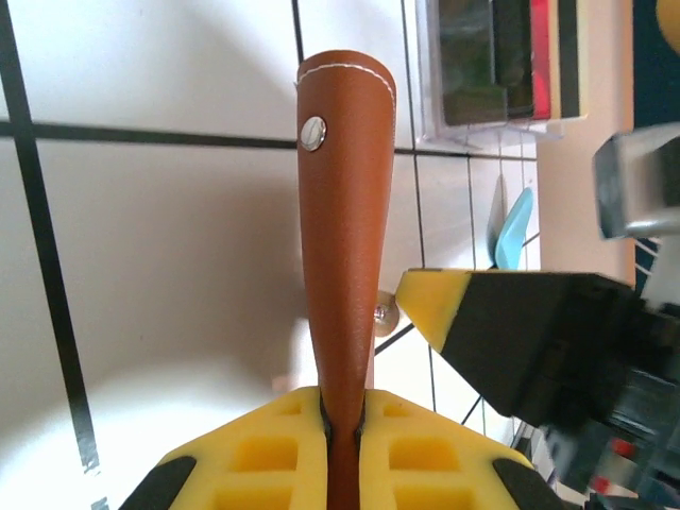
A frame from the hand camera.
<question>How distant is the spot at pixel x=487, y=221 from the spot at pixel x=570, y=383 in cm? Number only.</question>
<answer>24.3</answer>
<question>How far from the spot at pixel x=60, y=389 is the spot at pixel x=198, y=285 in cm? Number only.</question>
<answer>4.4</answer>
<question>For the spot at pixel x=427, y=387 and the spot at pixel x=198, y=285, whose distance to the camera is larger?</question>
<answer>spot at pixel x=427, y=387</answer>
